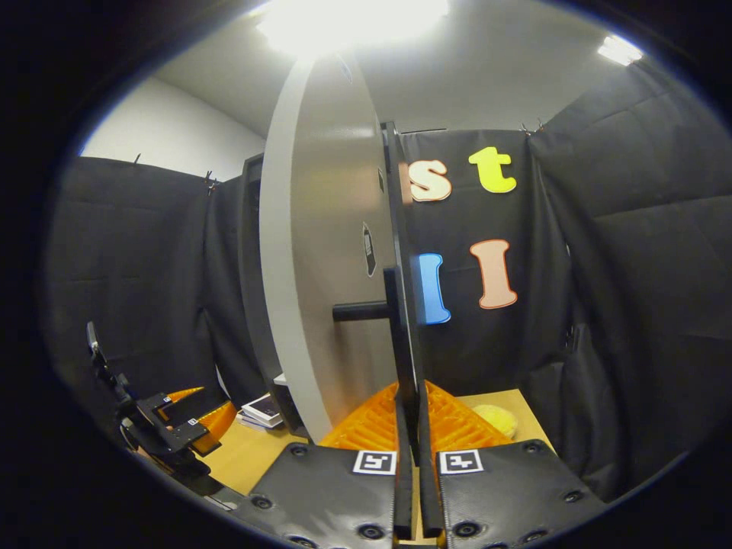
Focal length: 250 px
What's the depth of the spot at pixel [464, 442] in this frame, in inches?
2.7 inches
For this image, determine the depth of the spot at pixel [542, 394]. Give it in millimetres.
687 millimetres
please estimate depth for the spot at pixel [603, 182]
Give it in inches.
17.1 inches
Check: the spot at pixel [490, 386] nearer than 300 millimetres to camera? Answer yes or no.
No
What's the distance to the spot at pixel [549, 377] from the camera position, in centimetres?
69.7 centimetres
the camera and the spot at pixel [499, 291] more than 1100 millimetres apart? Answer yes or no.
No
